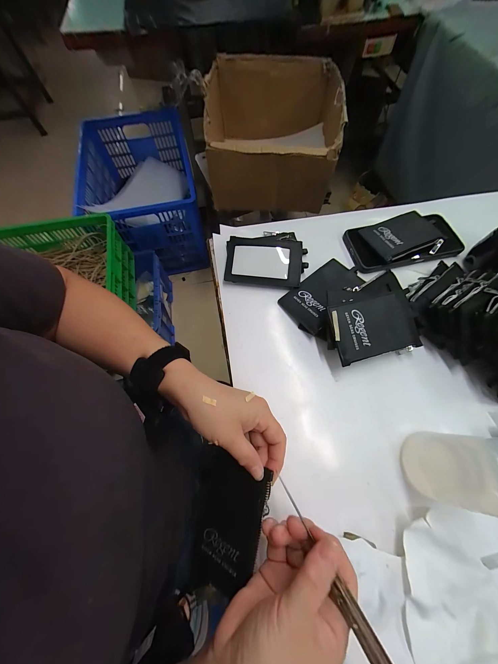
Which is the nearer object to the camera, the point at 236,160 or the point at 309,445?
the point at 309,445

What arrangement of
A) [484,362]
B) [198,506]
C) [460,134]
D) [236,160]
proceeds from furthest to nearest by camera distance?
[460,134] → [236,160] → [198,506] → [484,362]

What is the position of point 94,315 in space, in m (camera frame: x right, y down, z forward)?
(-0.161, -0.018, 0.242)

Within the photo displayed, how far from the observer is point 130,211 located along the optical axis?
0.897 meters

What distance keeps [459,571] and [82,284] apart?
46.4 cm

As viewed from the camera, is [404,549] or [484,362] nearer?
[404,549]

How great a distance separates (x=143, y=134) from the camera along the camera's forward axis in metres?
1.207

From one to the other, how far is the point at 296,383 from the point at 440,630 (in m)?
0.240

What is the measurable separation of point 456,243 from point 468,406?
24.3 centimetres

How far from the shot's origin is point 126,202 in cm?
124.0

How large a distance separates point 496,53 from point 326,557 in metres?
1.226

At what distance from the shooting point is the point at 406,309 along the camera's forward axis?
0.286m

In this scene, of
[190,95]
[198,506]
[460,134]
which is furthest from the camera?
[190,95]

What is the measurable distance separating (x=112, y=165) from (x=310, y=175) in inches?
44.79

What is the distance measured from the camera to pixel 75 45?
0.735 meters

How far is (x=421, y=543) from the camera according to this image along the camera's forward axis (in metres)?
0.208

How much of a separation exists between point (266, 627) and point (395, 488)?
0.561ft

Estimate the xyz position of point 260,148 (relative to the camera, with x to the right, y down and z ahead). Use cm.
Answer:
(3.2, -50.1, 63.2)

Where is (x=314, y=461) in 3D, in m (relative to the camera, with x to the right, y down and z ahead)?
(0.072, 0.142, 0.251)

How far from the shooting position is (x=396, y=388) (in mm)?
281

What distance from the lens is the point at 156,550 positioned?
245 millimetres

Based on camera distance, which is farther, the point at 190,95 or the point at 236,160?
the point at 190,95

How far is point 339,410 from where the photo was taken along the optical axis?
0.885ft
